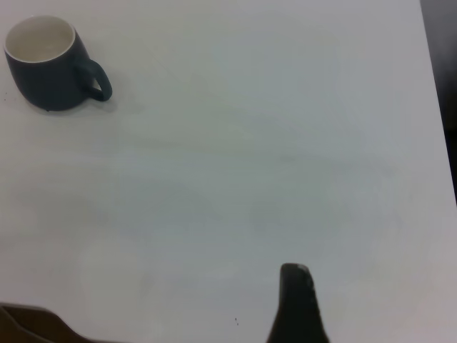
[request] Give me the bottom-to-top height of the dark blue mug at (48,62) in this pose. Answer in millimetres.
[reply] 95 mm
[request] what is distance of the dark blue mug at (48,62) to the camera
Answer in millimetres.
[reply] 486 mm
